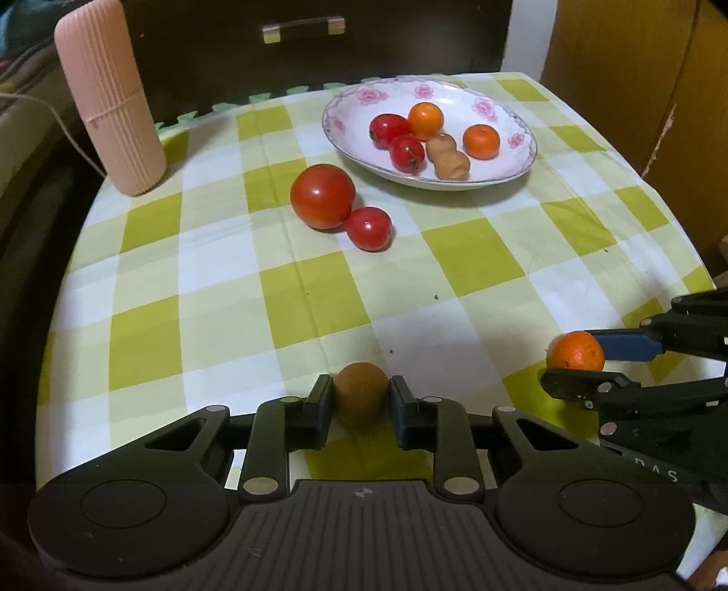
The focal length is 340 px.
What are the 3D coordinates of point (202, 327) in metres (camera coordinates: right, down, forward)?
(-0.096, 0.011, 0.188)

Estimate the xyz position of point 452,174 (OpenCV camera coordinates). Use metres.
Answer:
(0.066, -0.098, 0.233)

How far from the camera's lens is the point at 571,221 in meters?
0.239

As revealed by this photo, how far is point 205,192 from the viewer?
0.827 ft

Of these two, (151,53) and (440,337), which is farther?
(151,53)

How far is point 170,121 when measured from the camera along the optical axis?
0.327 m

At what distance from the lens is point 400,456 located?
0.505 ft

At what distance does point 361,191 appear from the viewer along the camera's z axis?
250 mm

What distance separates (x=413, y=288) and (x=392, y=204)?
7.5cm

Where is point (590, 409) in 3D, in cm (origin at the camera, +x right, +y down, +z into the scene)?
(11.0, 4.9, 13.3)

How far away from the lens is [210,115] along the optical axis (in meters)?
0.320

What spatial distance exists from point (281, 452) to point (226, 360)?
0.383ft

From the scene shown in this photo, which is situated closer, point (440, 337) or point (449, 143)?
point (440, 337)

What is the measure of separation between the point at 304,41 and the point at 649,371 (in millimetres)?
457

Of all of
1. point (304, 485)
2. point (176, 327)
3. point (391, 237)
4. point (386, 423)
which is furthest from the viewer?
point (391, 237)

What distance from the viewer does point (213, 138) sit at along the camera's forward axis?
0.295 metres

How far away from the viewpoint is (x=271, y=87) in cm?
33.8

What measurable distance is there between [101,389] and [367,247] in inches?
7.63

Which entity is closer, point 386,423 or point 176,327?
point 386,423

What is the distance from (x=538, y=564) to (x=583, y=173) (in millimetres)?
352

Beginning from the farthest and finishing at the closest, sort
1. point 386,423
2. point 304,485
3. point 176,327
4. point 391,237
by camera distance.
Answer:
point 391,237 > point 176,327 > point 386,423 > point 304,485

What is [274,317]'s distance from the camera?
0.193 metres

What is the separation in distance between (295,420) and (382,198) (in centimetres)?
18.8
